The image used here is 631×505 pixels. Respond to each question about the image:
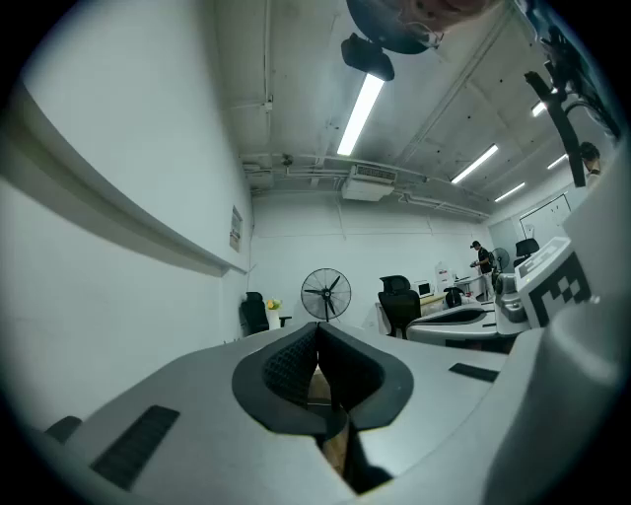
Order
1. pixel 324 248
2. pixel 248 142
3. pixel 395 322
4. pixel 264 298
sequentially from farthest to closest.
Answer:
pixel 324 248, pixel 264 298, pixel 248 142, pixel 395 322

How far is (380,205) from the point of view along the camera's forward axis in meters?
3.53

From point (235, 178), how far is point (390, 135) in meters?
2.85

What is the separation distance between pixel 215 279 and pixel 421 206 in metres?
5.26

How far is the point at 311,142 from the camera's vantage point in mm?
2195

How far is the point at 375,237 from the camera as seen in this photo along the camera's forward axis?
10.609 ft

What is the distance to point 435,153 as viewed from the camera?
261.1cm

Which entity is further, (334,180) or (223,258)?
(334,180)

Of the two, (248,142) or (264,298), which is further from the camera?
(264,298)

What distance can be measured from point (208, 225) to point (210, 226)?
4.1cm

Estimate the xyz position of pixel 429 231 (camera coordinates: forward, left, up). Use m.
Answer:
(3.682, -3.309, 0.518)

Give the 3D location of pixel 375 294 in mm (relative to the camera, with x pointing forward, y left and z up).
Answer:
(2843, -1223, -925)

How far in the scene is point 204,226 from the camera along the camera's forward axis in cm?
109.2

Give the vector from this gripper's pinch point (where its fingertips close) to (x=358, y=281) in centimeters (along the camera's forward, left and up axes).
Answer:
(274.9, -85.3, -59.4)

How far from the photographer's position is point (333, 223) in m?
3.13

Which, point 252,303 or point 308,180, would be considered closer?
point 252,303

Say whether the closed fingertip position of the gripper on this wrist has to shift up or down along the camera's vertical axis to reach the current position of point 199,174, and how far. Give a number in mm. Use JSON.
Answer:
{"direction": "up", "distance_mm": 666}

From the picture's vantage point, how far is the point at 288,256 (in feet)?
9.04

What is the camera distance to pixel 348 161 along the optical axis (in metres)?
2.85

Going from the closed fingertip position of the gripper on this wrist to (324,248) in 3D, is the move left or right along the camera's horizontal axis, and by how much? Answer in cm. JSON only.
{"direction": "right", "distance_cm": 18.5}

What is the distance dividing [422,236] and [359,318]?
2836mm

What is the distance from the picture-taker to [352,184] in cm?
274.4

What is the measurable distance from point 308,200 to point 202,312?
2761mm

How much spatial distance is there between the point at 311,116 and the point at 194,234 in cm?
216.0

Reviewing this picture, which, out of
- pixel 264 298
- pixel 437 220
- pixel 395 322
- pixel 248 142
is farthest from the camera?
pixel 437 220

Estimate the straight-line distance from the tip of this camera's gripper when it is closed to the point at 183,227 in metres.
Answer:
1.15

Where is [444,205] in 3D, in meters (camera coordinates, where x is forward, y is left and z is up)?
(3.466, -3.781, 1.277)
